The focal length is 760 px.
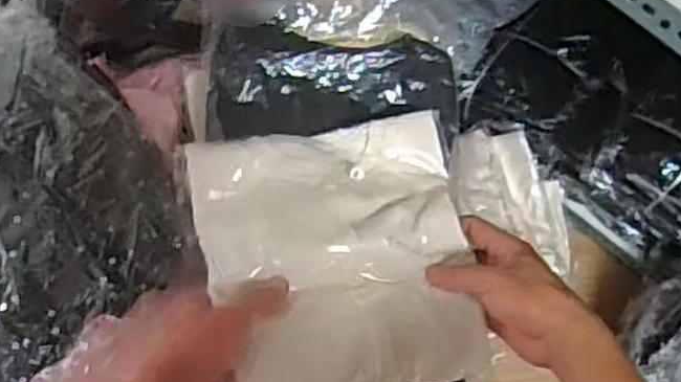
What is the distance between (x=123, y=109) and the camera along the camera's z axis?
2.107 ft

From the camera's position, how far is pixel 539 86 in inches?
46.78

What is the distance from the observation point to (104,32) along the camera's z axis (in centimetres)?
78.3

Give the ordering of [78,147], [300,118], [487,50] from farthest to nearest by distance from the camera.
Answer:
[487,50], [300,118], [78,147]

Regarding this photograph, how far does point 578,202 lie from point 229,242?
80.6cm

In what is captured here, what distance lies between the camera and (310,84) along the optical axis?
2.250ft

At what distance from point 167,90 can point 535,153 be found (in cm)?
66.3

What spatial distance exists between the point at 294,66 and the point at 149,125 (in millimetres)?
142

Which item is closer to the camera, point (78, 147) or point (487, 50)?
point (78, 147)

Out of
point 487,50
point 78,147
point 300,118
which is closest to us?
point 78,147

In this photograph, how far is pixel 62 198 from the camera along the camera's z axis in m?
0.60

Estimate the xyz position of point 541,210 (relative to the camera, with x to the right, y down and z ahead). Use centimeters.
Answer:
(31.5, 3.4, 121.1)

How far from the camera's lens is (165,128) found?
697 mm

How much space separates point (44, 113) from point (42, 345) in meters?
0.19

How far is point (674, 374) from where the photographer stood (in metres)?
1.03

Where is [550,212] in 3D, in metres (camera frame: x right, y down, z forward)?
(0.336, 0.038, 1.231)

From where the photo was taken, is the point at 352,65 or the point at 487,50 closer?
the point at 352,65

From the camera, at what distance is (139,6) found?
80.1cm

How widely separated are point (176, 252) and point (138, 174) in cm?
7.2

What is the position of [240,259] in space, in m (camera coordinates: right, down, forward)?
(-0.080, 0.056, 0.607)

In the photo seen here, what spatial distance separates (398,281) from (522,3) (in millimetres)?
702

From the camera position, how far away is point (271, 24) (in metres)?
0.68

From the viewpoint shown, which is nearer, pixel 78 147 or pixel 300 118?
pixel 78 147
